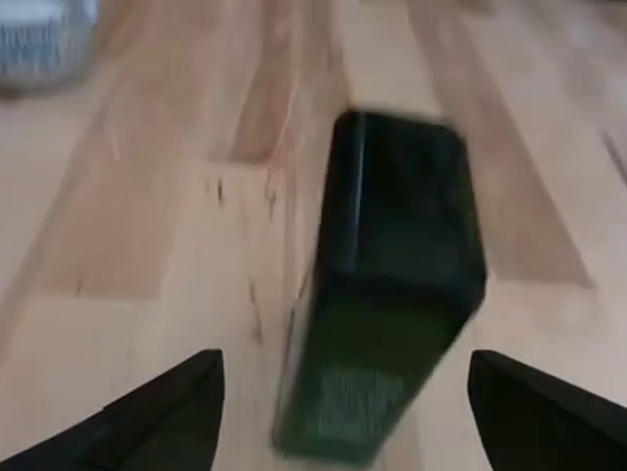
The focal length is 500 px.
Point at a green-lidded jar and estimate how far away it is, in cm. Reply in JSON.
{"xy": [393, 289], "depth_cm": 9.7}
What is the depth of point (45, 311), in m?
0.174
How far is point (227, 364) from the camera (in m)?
0.172
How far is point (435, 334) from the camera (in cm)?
10.2
